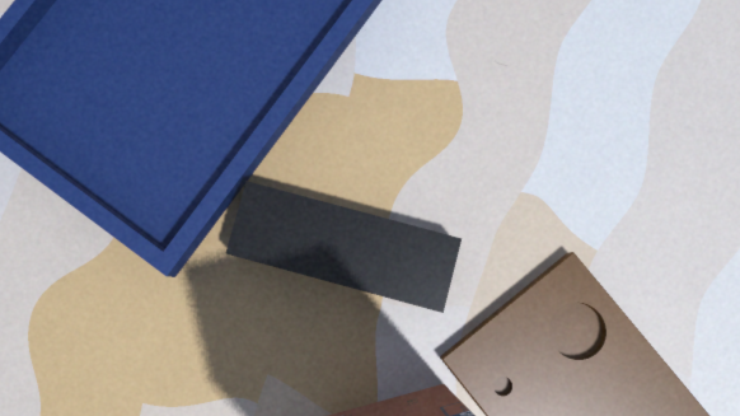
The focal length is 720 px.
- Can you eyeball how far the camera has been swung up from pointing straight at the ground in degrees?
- 7°
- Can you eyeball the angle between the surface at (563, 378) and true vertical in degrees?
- 90°
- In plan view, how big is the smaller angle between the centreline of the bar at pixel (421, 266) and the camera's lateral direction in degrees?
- 15°
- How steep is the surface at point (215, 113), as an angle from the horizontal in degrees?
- 0°
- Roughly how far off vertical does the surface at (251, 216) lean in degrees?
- 90°
